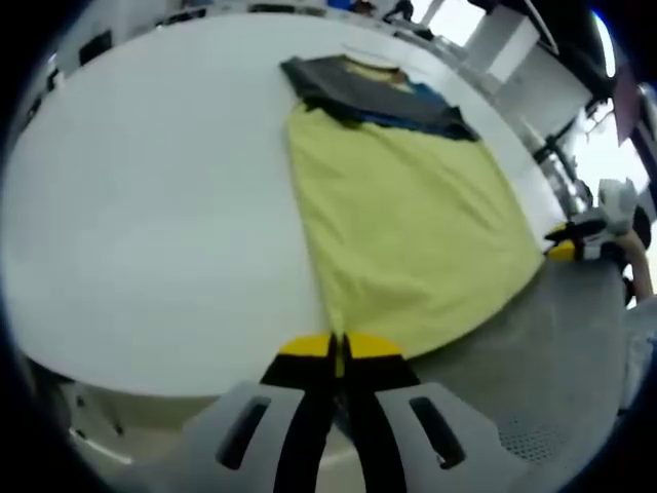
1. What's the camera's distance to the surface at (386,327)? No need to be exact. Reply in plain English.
From the viewpoint of this photo, the surface at (386,327) is 13 cm away.
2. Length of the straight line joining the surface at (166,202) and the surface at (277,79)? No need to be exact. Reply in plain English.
As the crow flies, the surface at (166,202) to the surface at (277,79) is 22 cm.
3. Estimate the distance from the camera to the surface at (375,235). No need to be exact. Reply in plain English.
From the viewpoint of this photo, the surface at (375,235) is 16 cm away.
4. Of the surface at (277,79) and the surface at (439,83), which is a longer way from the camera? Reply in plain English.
Of the two, the surface at (277,79) and the surface at (439,83), the farther is the surface at (439,83).
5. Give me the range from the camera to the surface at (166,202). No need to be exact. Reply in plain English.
Measured from the camera, the surface at (166,202) is 12 cm away.
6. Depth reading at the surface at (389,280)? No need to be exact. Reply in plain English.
From the lens, the surface at (389,280) is about 14 cm away.
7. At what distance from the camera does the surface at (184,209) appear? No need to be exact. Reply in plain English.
The picture puts the surface at (184,209) at a depth of 13 cm.
